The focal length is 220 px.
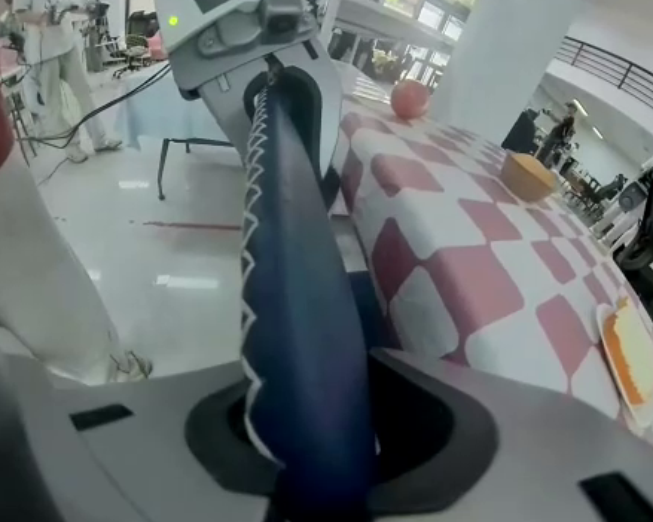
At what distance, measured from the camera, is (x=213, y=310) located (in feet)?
2.678

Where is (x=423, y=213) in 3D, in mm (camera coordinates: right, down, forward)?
(89, -44, 192)

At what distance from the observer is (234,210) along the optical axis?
1139 millimetres

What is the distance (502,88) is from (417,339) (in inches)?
33.08

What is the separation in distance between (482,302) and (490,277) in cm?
3.0

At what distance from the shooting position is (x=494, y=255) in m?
0.175

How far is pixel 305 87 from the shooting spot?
13.9 centimetres

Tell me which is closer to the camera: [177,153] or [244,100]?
[244,100]

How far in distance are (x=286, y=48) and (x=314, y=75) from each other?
2.8cm

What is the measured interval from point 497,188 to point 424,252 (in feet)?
0.776

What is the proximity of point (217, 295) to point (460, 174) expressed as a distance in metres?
0.891

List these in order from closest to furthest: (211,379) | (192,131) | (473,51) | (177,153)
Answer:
(211,379) → (473,51) → (192,131) → (177,153)

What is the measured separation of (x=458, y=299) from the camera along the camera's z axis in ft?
0.493

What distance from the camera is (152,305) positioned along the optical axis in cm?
75.5

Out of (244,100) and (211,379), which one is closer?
(211,379)

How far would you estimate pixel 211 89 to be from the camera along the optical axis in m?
0.117

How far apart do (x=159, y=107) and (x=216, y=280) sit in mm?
742

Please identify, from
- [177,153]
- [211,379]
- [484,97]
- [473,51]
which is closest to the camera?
[211,379]

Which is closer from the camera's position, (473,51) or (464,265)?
(464,265)

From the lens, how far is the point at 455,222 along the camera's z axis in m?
0.193

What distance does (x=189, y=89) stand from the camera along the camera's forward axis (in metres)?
0.113

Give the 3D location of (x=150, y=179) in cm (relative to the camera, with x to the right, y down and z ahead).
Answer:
(-105.4, -46.0, 111.3)

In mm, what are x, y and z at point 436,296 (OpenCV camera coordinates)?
(89, 30, 169)
